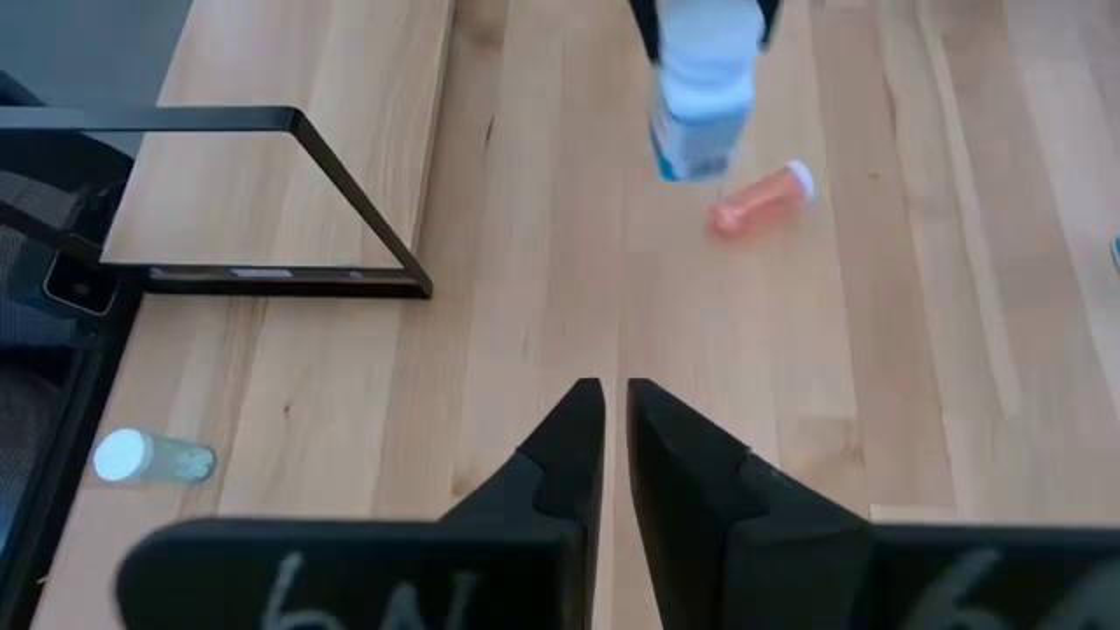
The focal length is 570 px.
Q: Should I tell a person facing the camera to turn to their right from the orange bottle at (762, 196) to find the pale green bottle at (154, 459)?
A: Yes
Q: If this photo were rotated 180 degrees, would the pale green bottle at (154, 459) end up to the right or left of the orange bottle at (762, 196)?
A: Right
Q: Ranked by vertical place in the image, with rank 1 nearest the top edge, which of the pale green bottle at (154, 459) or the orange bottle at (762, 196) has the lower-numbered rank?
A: The orange bottle
